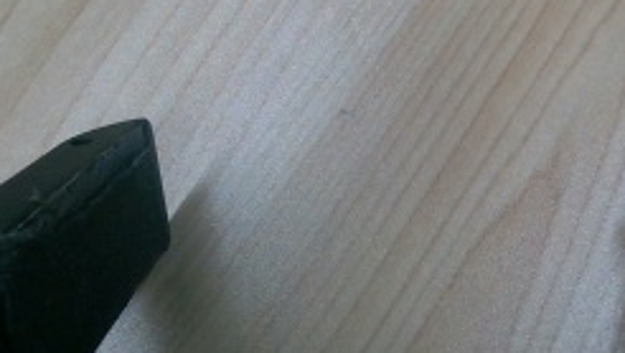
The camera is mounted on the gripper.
Q: Depth estimate for the point at (102, 151), please. I need it in meters.
A: 0.078
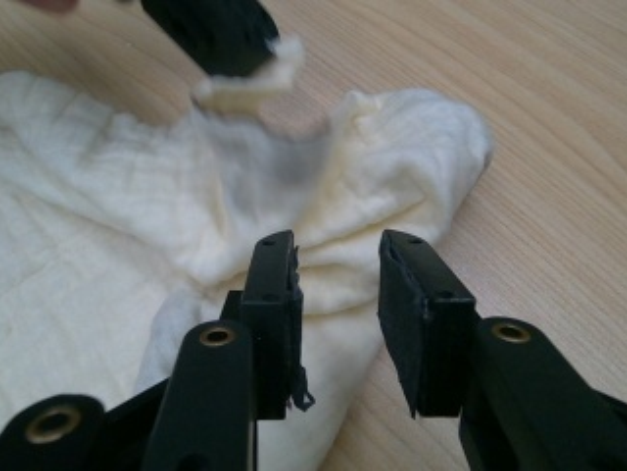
Q: Depth estimate for the point at (584, 220), please. I need it in meters.
A: 0.165
